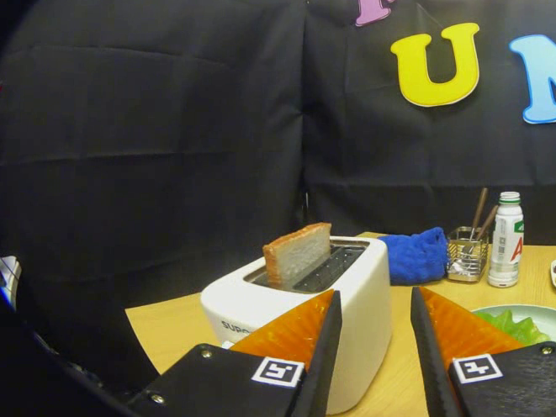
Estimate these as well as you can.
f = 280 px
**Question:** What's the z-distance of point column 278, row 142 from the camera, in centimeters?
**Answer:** 107.1 cm.

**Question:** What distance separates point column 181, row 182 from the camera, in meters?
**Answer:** The depth is 0.885 m.

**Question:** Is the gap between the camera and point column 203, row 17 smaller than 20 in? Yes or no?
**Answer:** no

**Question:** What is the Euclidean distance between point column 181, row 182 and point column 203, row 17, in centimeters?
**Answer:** Around 71.0 cm, point to point.

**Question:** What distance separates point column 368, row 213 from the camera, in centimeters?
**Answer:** About 91.9 cm.

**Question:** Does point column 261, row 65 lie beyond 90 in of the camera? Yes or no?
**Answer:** no

